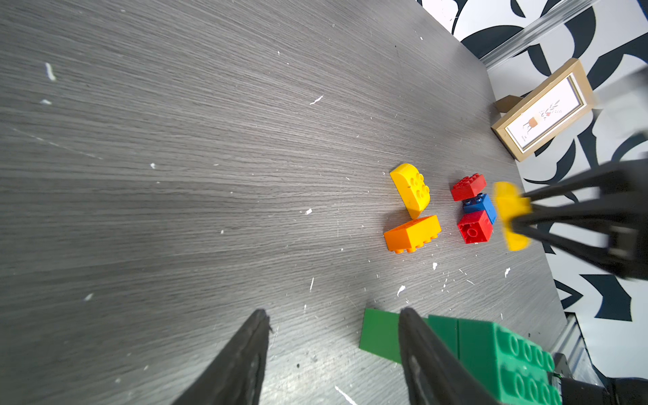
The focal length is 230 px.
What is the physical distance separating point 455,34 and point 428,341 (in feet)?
2.70

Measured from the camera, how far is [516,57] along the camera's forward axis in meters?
0.71

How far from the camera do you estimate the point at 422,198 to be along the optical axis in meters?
0.28

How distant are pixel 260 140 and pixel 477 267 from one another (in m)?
0.37

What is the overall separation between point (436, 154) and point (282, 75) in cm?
26.9

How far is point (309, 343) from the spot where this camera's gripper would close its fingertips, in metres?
0.10

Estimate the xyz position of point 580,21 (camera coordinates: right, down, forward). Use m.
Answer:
(0.674, -0.438, 0.606)

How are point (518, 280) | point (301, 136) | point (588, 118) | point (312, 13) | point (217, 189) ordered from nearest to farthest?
point (217, 189) → point (301, 136) → point (312, 13) → point (518, 280) → point (588, 118)

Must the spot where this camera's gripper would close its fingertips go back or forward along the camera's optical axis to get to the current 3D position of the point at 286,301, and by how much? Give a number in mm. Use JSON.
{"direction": "forward", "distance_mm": 76}

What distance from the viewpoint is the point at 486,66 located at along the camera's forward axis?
76.1 centimetres

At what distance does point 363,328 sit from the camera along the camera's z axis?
0.20m

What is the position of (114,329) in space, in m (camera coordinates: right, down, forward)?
(-0.112, 0.066, 0.117)

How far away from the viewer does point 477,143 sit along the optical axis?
0.50 m

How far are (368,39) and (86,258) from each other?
1.253 feet

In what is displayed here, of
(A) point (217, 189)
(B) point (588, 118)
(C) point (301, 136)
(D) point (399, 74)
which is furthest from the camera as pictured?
(B) point (588, 118)

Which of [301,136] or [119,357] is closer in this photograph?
[119,357]

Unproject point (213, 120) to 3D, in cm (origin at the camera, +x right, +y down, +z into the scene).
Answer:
(-9.0, -5.4, 17.5)

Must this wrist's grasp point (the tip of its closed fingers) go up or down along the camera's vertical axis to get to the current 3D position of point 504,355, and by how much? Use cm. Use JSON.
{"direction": "down", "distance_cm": 2.4}

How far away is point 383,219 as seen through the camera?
0.26 m

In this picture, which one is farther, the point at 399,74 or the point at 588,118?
the point at 588,118

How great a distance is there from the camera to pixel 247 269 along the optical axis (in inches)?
6.36

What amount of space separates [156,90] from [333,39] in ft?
0.71

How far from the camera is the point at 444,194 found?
13.95 inches

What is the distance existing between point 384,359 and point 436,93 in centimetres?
42.7

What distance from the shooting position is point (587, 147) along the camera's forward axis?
58.7cm

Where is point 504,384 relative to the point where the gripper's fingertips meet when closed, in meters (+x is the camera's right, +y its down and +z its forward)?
(0.080, 0.032, 0.010)

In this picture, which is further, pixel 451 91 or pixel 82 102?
pixel 451 91
